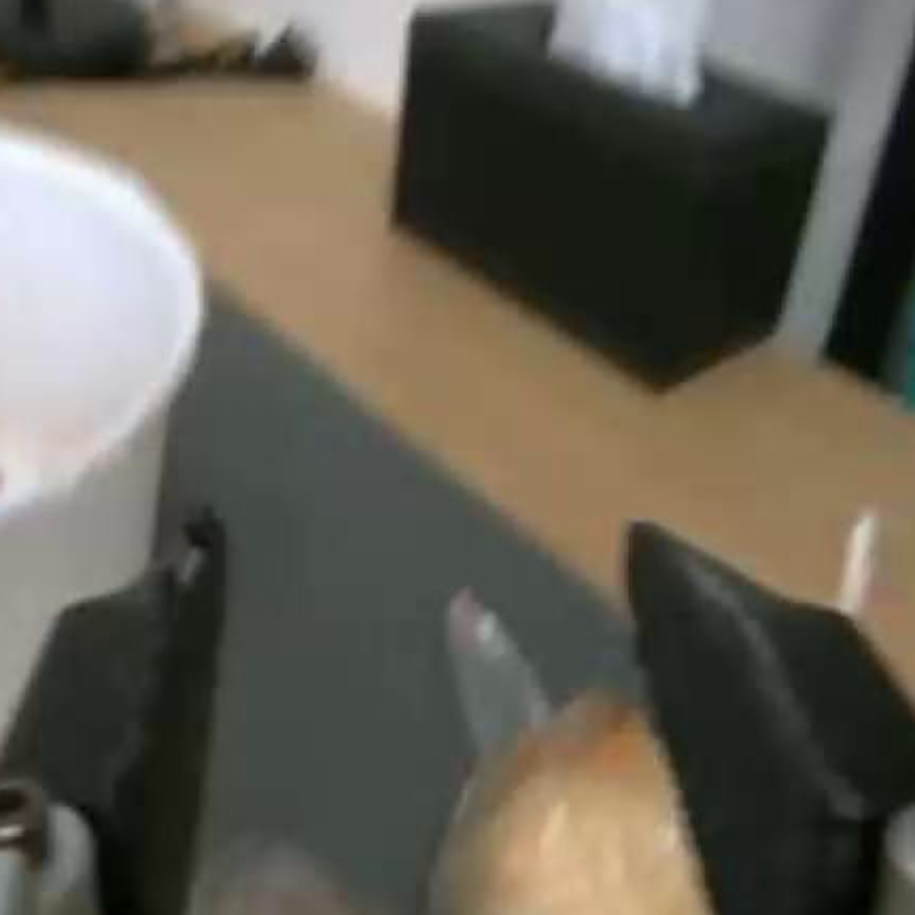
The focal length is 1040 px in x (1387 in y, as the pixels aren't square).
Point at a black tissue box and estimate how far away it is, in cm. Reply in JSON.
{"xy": [642, 217], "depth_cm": 50.1}
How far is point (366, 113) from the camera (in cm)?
77.3
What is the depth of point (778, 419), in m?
0.51
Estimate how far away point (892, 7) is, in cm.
71.7
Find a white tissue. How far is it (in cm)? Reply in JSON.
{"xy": [614, 26], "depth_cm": 54.6}
